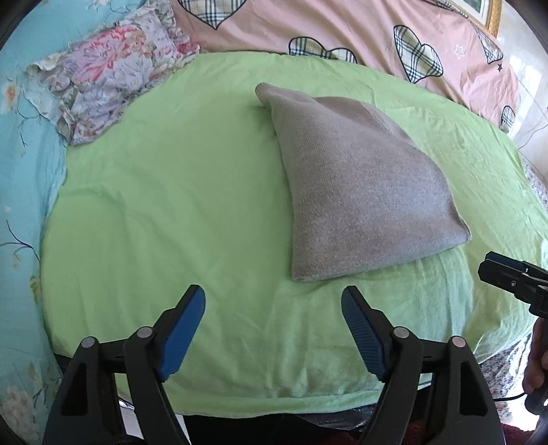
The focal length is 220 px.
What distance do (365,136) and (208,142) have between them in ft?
0.730

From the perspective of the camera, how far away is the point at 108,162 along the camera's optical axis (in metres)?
0.271

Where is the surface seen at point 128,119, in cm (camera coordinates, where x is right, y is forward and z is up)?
(-29.7, 33.8, 21.5)

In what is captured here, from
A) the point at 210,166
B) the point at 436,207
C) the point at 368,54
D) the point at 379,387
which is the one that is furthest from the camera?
the point at 368,54

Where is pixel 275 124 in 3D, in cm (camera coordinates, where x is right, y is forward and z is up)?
(0.3, 29.4, 14.2)

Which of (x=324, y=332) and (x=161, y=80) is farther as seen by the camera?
(x=161, y=80)

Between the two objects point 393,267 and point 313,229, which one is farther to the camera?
point 393,267

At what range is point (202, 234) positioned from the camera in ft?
0.722

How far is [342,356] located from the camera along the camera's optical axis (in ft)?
0.536

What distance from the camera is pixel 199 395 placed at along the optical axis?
142mm

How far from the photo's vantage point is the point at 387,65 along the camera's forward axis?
48.8cm

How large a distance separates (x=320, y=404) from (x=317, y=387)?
0.028 metres

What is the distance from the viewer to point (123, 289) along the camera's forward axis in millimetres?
175

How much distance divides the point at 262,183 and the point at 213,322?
168 millimetres

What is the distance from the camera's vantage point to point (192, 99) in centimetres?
37.1

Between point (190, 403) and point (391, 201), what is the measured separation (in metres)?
0.280

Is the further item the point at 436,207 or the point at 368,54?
the point at 368,54

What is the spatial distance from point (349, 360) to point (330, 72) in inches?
24.42

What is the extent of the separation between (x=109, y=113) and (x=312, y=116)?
0.440m

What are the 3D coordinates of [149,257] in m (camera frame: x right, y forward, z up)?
(-0.130, 0.198, -0.035)

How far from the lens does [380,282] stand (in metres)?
0.207

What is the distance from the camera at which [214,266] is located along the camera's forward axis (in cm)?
20.1

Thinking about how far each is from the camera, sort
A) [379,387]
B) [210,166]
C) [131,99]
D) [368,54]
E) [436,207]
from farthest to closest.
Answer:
[368,54], [131,99], [210,166], [436,207], [379,387]
